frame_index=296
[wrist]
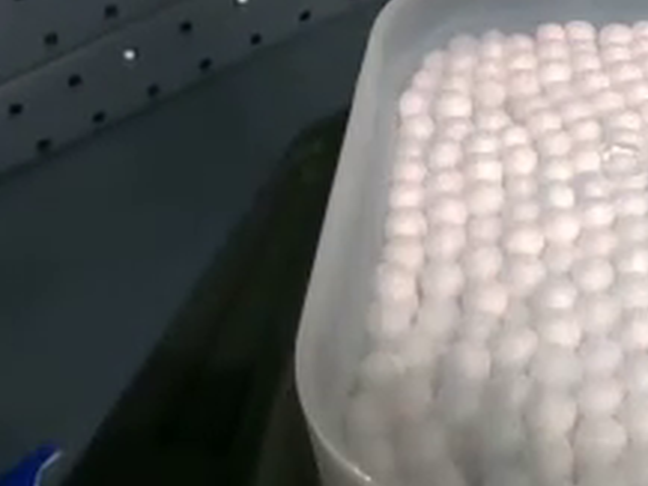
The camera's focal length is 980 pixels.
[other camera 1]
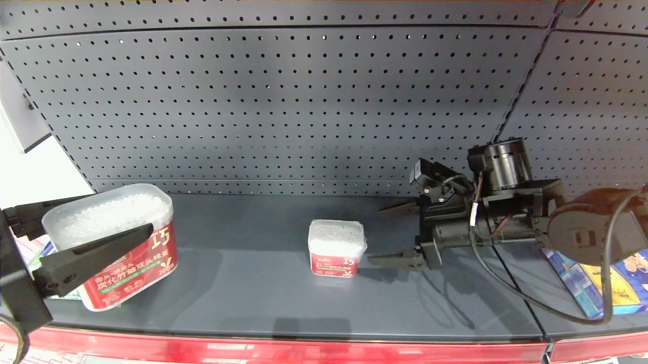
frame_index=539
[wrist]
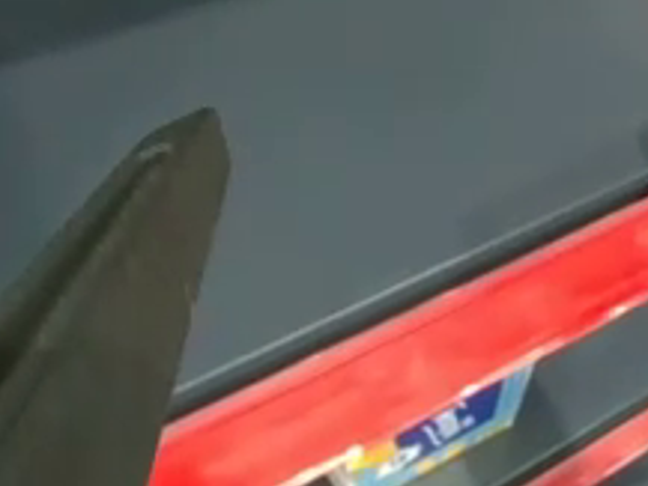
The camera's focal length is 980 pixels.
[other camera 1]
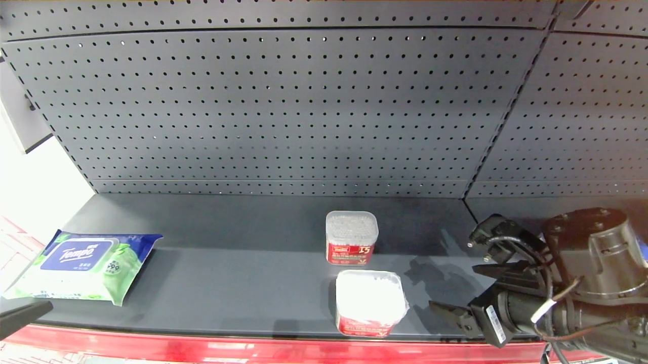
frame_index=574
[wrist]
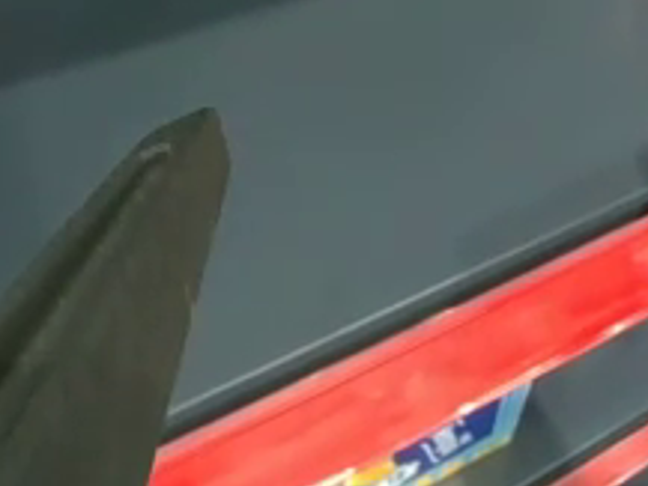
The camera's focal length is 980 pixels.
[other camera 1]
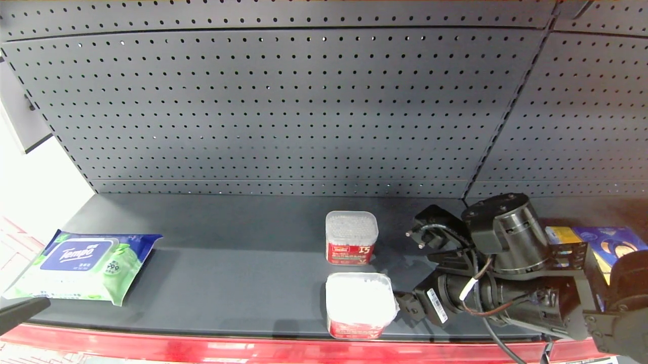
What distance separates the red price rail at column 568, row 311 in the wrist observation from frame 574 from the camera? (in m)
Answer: 0.332
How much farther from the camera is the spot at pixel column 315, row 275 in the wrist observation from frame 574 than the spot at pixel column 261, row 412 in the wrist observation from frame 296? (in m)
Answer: 0.231
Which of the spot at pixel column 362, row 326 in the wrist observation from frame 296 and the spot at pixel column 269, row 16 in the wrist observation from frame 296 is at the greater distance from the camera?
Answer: spot at pixel column 269, row 16 in the wrist observation from frame 296
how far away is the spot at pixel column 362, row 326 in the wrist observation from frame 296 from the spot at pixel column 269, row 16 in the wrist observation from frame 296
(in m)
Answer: 0.351
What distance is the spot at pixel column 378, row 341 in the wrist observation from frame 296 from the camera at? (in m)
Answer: 0.102
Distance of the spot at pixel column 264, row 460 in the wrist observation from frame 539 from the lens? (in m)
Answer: 0.306
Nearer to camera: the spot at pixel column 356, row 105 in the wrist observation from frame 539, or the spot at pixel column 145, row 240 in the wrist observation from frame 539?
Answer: spot at pixel column 145, row 240 in the wrist observation from frame 539
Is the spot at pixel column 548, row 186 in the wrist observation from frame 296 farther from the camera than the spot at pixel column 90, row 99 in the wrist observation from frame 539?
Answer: Nope
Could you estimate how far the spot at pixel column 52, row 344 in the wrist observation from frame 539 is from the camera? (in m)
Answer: 0.092
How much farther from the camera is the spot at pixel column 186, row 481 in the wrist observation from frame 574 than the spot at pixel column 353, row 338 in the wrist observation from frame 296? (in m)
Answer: 0.197
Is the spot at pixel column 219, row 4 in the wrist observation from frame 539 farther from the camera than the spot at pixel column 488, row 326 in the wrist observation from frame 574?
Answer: Yep
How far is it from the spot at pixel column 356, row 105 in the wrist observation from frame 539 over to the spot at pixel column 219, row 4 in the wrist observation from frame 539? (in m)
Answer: 0.067
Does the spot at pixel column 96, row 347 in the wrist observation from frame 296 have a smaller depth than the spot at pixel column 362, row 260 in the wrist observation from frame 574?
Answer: Nope
